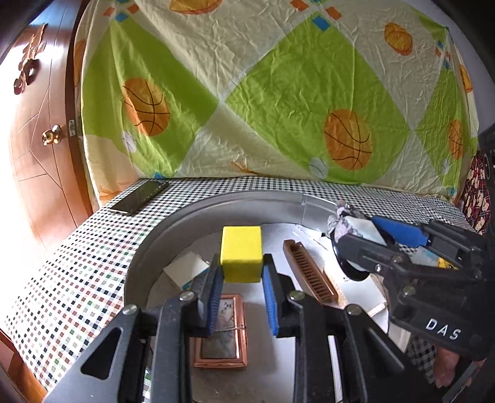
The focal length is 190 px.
Suppose the image were accidentally flipped horizontally. Would the brown ribbed comb-like bar then show up to the right or left of the dark phone?
left
Tap the yellow foam cube at (241, 252) on its side farthest from the dark phone. Does it scoot right or left as the camera sees it?
left
Coming at the brown ribbed comb-like bar from the side opposite the small white printed cube at (185, 267): is that the right or left in the camera image?
right
If the brown ribbed comb-like bar gets picked up only if it is not farther from the camera than the yellow foam cube at (241, 252), does the brown ribbed comb-like bar get picked up?
no
